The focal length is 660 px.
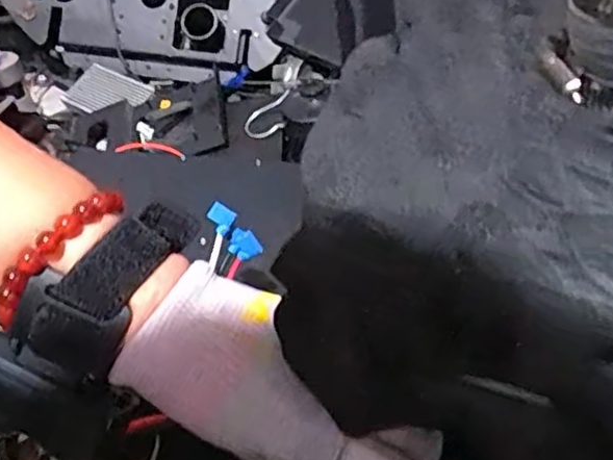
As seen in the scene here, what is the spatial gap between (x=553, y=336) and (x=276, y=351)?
0.10 m

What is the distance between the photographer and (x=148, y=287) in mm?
226

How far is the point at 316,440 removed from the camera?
0.735ft

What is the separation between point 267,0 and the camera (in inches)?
34.50

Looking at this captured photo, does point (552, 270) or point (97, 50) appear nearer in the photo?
point (552, 270)

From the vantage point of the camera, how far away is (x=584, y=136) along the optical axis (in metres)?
0.19

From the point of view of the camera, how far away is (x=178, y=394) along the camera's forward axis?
230 millimetres

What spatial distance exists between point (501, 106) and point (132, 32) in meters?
0.79

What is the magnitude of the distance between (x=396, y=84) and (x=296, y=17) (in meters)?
0.66

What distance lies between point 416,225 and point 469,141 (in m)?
0.04

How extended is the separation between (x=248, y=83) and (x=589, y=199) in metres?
0.73

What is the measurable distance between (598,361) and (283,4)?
30.26 inches

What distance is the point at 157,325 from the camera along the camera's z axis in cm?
22.2

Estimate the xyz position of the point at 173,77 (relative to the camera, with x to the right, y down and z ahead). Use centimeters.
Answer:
(-18.2, -20.9, 89.9)

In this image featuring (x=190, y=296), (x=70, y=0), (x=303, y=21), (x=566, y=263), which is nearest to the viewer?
(x=566, y=263)

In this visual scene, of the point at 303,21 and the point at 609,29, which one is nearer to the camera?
the point at 609,29

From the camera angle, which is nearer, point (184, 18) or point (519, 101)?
point (519, 101)

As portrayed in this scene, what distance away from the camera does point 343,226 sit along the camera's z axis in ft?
0.53

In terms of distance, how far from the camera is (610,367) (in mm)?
159

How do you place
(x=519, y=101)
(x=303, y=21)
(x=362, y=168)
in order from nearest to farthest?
(x=362, y=168), (x=519, y=101), (x=303, y=21)

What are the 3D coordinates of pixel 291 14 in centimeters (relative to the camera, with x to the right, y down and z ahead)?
(-1.9, -27.5, 83.4)

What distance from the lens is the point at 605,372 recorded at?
160 mm

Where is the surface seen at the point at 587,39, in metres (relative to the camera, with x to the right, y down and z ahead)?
(0.084, -0.057, 0.196)
